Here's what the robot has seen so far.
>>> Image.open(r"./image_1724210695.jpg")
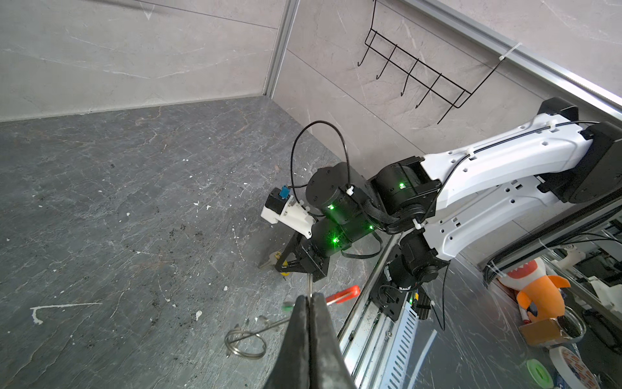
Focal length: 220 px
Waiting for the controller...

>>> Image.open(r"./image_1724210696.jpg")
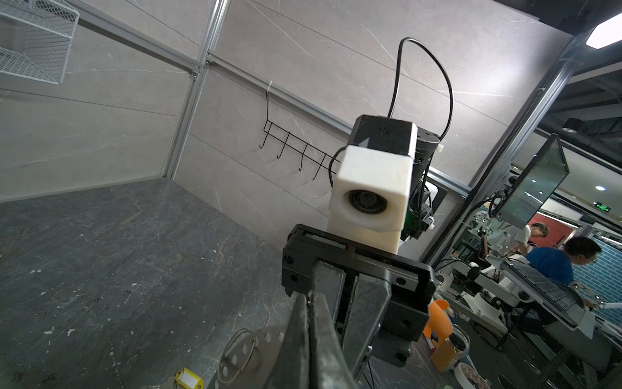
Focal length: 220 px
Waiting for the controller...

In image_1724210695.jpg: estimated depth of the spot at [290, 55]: 34.1 inches
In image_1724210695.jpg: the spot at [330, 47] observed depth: 30.2 inches
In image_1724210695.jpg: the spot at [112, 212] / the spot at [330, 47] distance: 29.8 inches
